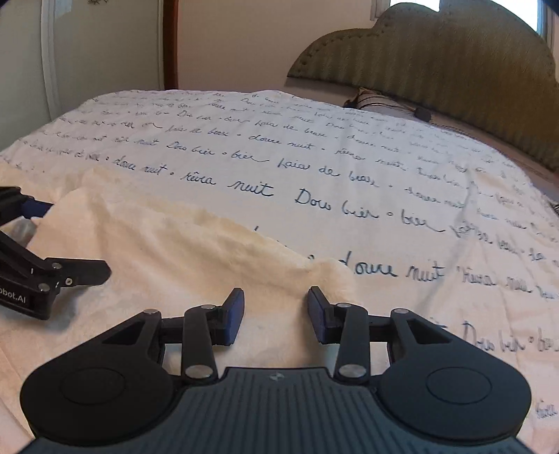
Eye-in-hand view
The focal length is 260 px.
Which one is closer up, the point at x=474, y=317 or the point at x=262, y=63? point at x=474, y=317
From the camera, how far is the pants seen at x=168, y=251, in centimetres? 16.3
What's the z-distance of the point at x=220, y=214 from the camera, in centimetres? 20.3
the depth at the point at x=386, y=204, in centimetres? 23.6
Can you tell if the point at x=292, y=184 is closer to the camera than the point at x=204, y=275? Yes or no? No
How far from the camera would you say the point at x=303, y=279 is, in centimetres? 14.5
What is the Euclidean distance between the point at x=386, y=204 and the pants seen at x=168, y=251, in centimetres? 19.6
